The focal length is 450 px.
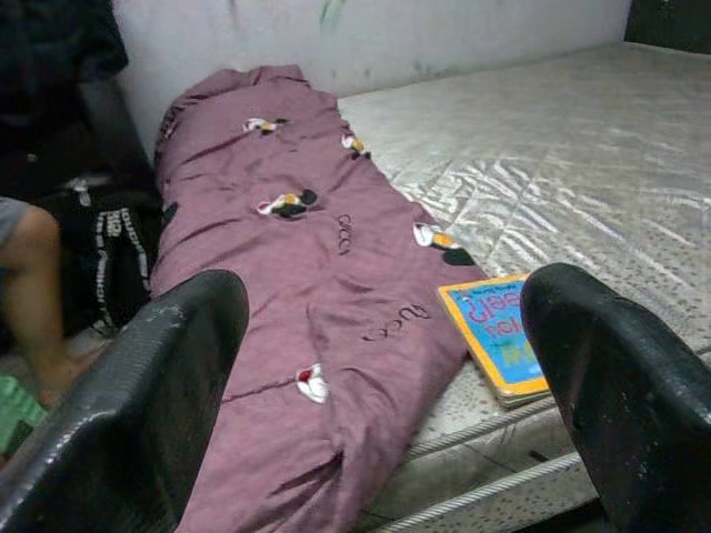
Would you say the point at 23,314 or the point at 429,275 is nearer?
the point at 429,275

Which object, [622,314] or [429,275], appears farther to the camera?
[429,275]

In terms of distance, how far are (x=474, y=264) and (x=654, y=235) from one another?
11.49 inches

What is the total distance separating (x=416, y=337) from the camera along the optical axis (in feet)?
1.621

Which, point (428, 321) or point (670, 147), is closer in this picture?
point (428, 321)

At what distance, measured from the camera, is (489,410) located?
487 millimetres

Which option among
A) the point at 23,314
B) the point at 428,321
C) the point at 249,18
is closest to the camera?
the point at 428,321

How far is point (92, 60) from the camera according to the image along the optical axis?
0.989 meters

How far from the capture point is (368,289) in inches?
24.76

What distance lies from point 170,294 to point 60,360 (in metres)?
1.115

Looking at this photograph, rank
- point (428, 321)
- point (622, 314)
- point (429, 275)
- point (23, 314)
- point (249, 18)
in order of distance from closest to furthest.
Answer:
point (622, 314) < point (428, 321) < point (429, 275) < point (23, 314) < point (249, 18)

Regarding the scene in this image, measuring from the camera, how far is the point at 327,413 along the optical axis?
42.6 centimetres

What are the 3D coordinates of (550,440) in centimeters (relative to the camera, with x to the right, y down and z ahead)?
(20.8, 18.5, 48.5)

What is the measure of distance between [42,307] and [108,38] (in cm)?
61.0

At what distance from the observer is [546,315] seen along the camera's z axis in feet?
0.295

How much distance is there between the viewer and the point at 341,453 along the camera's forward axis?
0.393m

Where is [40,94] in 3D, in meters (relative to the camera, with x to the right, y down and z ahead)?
(-0.673, -0.371, 0.961)

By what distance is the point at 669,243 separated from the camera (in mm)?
679

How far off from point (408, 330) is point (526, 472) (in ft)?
0.647

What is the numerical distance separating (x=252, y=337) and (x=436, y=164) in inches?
23.29

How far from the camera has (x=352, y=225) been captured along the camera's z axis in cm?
76.9

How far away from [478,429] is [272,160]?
77.9cm

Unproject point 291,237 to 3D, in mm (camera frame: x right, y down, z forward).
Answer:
(-111, -54, 773)
